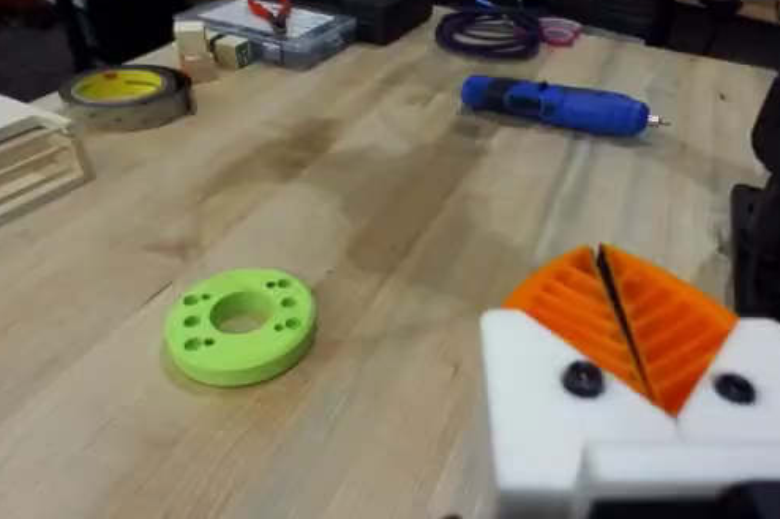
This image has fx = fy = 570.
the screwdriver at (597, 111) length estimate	23.5 centimeters.
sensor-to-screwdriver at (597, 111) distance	60.7 centimeters.
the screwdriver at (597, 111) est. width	4.3 centimeters.
